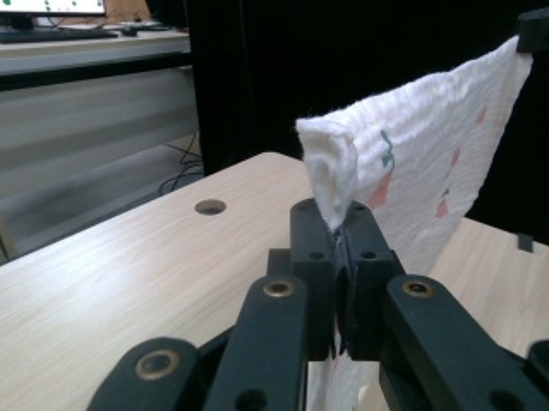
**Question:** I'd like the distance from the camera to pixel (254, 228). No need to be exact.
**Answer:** 56cm

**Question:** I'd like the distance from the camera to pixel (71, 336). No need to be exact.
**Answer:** 38cm

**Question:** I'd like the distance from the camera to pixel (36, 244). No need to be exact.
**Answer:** 154cm

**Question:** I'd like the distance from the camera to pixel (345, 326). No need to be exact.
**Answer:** 8cm

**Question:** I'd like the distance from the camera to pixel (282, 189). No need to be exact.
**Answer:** 66cm

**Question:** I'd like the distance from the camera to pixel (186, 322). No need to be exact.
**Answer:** 40cm

